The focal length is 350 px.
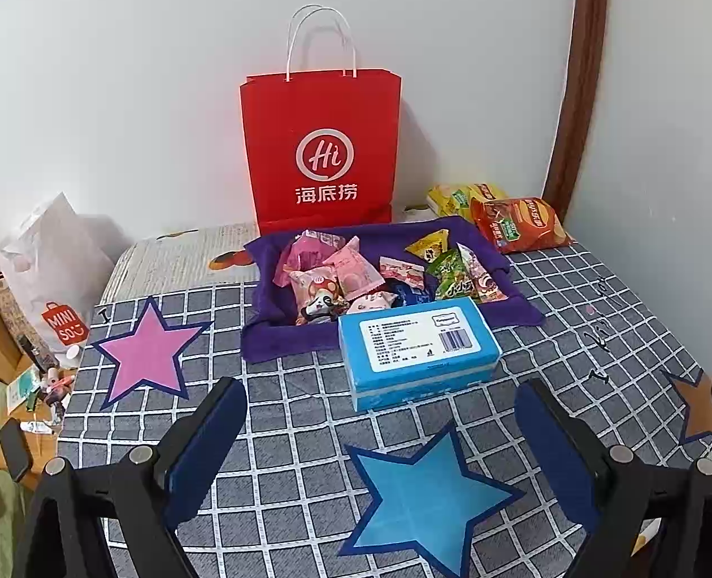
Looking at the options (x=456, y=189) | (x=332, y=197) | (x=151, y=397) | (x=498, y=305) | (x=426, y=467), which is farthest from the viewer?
(x=456, y=189)

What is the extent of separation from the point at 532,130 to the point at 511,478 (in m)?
0.717

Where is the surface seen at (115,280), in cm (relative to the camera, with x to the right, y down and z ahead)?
(-42.0, -1.4, 50.0)

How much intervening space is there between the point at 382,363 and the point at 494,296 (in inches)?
8.43

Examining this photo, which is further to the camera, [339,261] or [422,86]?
[422,86]

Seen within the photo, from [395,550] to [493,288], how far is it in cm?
35.2

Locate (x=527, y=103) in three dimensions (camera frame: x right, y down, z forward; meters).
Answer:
(0.367, -0.407, 0.612)

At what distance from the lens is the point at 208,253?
55.8cm

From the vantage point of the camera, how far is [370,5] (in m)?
0.433

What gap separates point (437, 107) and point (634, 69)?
451 mm

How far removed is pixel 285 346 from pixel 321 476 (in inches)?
6.14

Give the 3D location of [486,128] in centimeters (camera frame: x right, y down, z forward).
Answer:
(26.9, -33.8, 63.5)

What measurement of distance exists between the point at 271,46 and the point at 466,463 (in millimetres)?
628

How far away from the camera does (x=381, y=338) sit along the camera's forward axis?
0.344 meters

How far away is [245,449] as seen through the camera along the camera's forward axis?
0.304m

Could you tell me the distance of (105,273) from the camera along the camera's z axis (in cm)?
53.3

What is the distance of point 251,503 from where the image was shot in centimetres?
26.0

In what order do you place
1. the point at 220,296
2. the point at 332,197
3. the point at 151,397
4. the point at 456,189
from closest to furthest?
1. the point at 151,397
2. the point at 220,296
3. the point at 332,197
4. the point at 456,189

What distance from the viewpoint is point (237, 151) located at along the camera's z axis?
0.551m

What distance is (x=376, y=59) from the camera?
503 millimetres

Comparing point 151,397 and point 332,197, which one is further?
point 332,197

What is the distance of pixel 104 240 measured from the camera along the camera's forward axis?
1.854ft
